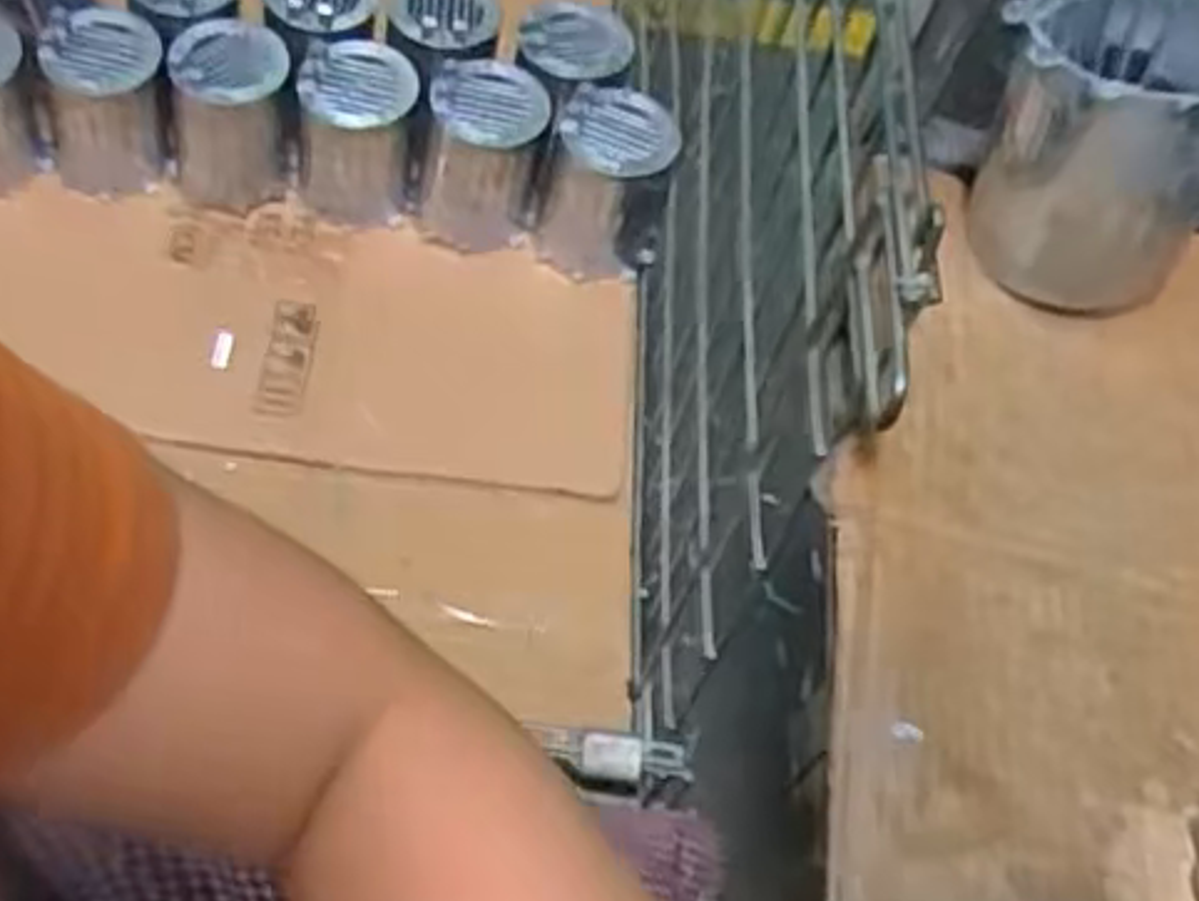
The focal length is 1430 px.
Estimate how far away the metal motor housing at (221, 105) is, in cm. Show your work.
Edges: (231, 19), (231, 212)
Real span ≈ 14.9 cm
Span in the image = 212 − 19 = 193 px
Distance = focal length × real span / span in the image = 1430 × 14.9 / 193 = 110.4 cm
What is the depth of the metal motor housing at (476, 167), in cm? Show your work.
Edges: (495, 59), (475, 252)
Real span ≈ 15.1 cm
Span in the image = √((495 − 475)² + (252 − 59)²) = 194 px
Distance = focal length × real span / span in the image = 1430 × 15.1 / 194 = 111.3 cm
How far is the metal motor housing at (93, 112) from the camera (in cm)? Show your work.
Edges: (99, 5), (105, 196)
Real span ≈ 14.9 cm
Span in the image = √((105 − 99)² + (196 − 5)²) = 191 px
Distance = focal length × real span / span in the image = 1430 × 14.9 / 191 = 111.6 cm
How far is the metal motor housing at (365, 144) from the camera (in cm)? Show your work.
Edges: (358, 40), (358, 225)
Real span ≈ 14.4 cm
Span in the image = 225 − 40 = 185 px
Distance = focal length × real span / span in the image = 1430 × 14.4 / 185 = 111.3 cm
